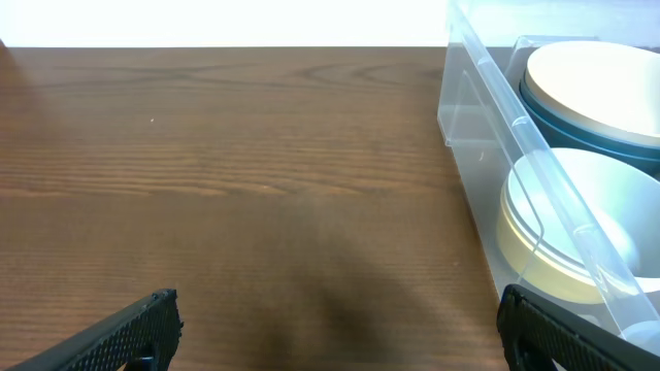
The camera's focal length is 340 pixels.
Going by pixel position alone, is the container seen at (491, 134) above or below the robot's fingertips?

Above.

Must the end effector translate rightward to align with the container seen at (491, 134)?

Yes.

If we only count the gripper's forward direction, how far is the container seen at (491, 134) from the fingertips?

7.3 in.

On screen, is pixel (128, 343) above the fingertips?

No.

